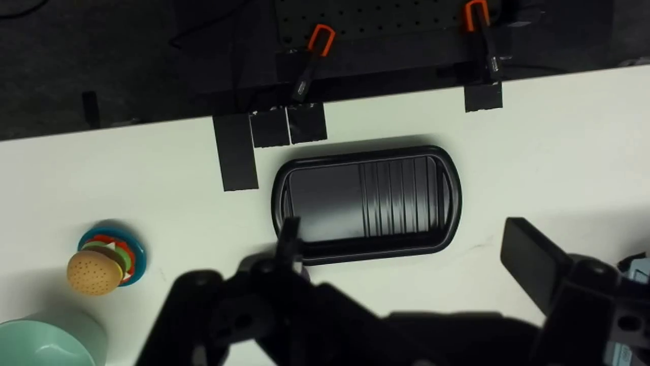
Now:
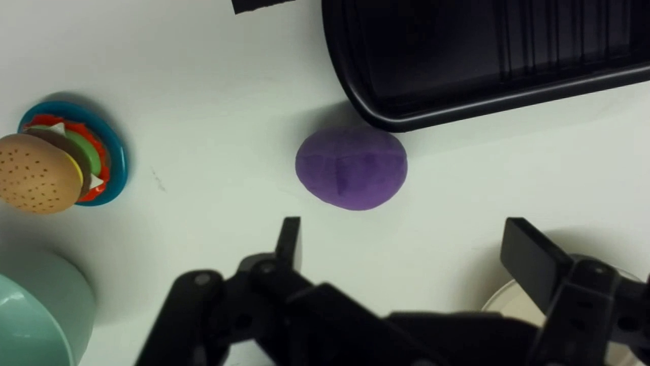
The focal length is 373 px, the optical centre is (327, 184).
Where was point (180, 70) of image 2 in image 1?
[188, 215]
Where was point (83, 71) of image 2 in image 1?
[128, 209]
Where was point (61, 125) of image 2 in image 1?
[113, 243]
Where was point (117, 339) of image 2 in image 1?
out of view
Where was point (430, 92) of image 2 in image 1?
[328, 242]
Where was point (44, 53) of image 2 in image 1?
[105, 197]
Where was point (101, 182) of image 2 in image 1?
[129, 276]
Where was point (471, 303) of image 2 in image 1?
hidden
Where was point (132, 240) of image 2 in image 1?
[139, 309]
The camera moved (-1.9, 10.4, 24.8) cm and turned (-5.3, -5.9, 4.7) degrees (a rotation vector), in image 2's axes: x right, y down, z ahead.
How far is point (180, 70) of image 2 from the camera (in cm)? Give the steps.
Same point in image 1: (188, 215)
Lens distortion: small
With the camera's turn undone = (188, 215) rotated by (5.3, 5.9, -4.7) degrees = (232, 189)
Parallax in y = 189 - 70 = 119 px
Pixels from centre = 189 - 184 = 5 px
Depth = (focal length × move down - pixels from centre × move ahead) / parallax = (373 × 10.4 - 5 × 24.8) / 119 = (3879.2 - 124) / 119 = 3755.2 / 119 = 31.6 cm
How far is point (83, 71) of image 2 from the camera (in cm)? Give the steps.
Same point in image 1: (128, 209)
Lens distortion: small
With the camera's turn undone = (128, 209) rotated by (5.3, 5.9, -4.7) degrees = (177, 188)
Parallax in y = 188 - 71 = 117 px
Pixels from centre = 188 - 184 = 4 px
Depth = (focal length × move down - pixels from centre × move ahead) / parallax = (373 × 10.4 - 4 × 24.8) / 117 = (3879.2 - 99.2) / 117 = 3780 / 117 = 32.3 cm
